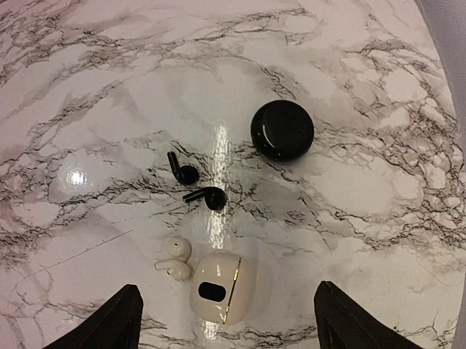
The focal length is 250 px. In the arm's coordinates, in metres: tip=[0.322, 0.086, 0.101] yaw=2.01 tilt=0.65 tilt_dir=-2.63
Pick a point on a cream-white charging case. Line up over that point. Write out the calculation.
Cream-white charging case: at (222, 287)
Spot straight below the gripper: (234, 268)
Gap right in the image ≈ -0.008 m
Gap up in the image ≈ -0.013 m
Image right, in the arm's axes = (cos(yaw), sin(yaw)) = (cos(2.01), sin(2.01)) = (-0.425, 0.905)
Image up, in the arm's axes = (-sin(yaw), cos(yaw)) = (-0.905, -0.425)
Move = gap right * image right + gap up * image up = -0.008 * (-0.425, 0.905) + (-0.013) * (-0.905, -0.425) = (0.015, -0.002) m
New position = tip + move = (0.322, 0.086) + (0.015, -0.002) = (0.337, 0.084) m
Distance to move = sqrt(0.015^2 + (-0.002)^2) = 0.015 m
Lined up before moving (within 0.02 m)? 0.015 < 0.02, so yes
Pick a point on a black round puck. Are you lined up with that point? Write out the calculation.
Black round puck: at (282, 126)
Spot straight below the gripper: (234, 268)
Gap right in the image ≈ 0.037 m
Gap up in the image ≈ 0.102 m
Image right, in the arm's axes = (cos(yaw), sin(yaw)) = (cos(2.01), sin(2.01)) = (-0.425, 0.905)
Image up, in the arm's axes = (-sin(yaw), cos(yaw)) = (-0.905, -0.425)
Move = gap right * image right + gap up * image up = 0.037 * (-0.425, 0.905) + 0.102 * (-0.905, -0.425) = (-0.108, -0.010) m
New position = tip + move = (0.322, 0.086) + (-0.108, -0.010) = (0.214, 0.076) m
Distance to move = sqrt((-0.108)^2 + (-0.010)^2) = 0.108 m
Lined up (within 0.02 m)? 0.108 >= 0.02, so no
